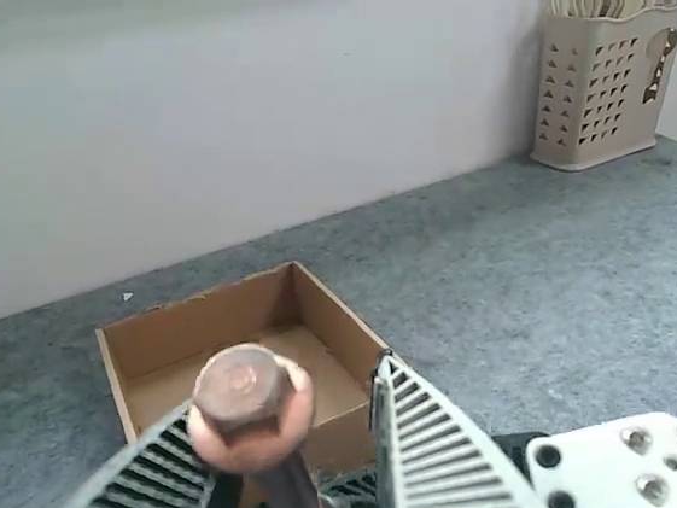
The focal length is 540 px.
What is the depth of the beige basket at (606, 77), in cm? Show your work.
Real span ≈ 12.7 cm
Edges: (539, 77), (666, 89)
Span in pixels = √((666 − 539)² + (89 − 77)²) = 128 px
Depth = focal length × real span ÷ span in pixels = 540 × 12.7 ÷ 128 = 53.6 cm
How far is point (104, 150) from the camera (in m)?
0.444
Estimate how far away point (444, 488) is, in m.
0.094
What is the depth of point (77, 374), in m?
0.407
